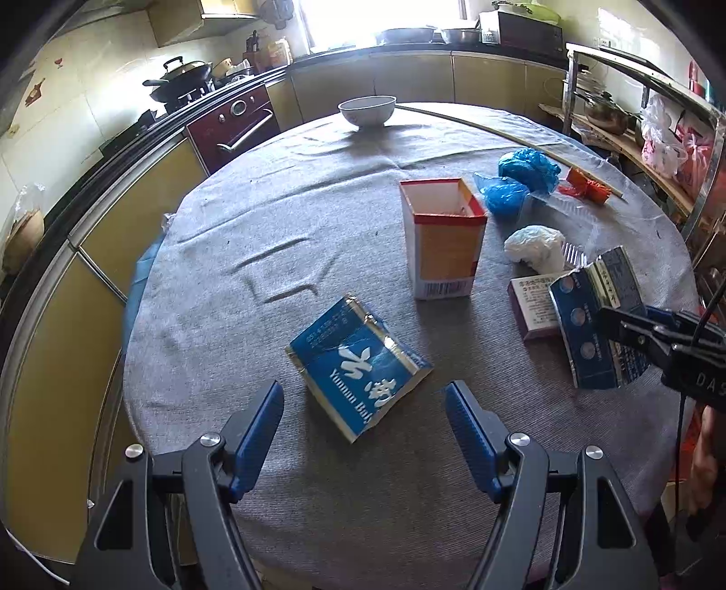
How far from the camera would you say the spot at pixel x=318, y=394 is? A rough figure will do.
Answer:
6 in
If you measured straight from the spot at pixel x=317, y=294 to the spot at pixel x=318, y=394 with a ruler, what would you get? A rough figure will do.
Answer:
4 in
How much distance lies between the spot at pixel x=315, y=326 and the spot at pixel x=219, y=399, point to point? A rough figure will do.
Answer:
4 in
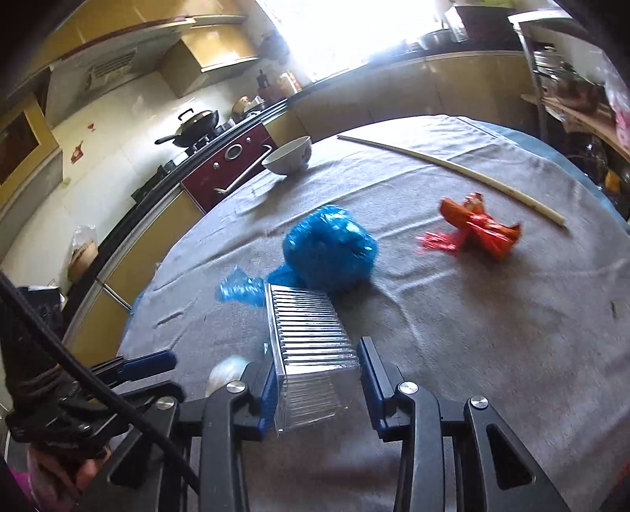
How far from the camera would you say the spot at pixel x=246, y=138 is? A rough figure will do.
Answer:
37 in
If you measured straight from the spot at pixel x=197, y=146 to the spot at pixel x=173, y=372 with a ruler, what would you get? A rough figure will do.
Answer:
40 in
How much distance lies between the spot at pixel x=246, y=138 and the spot at pixel x=349, y=254, point to point? A rough figure will do.
Answer:
41 in
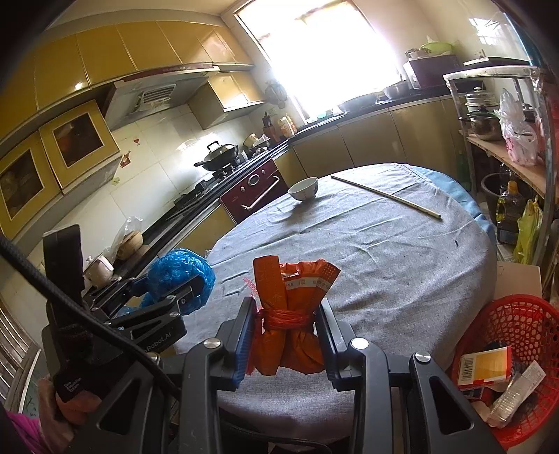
How far from the camera would you say the spot at pixel x=233, y=357 is? A rough figure will do.
Answer:
3 in
If you measured straight from the spot at pixel x=255, y=323 to the spot at pixel x=129, y=280 with a ruler, what would you get? A rough figure will do.
Answer:
7 in
How much distance lies between the spot at pixel x=233, y=357 and the spot at pixel x=126, y=213, point to point? A rough figure will do.
Answer:
56 in
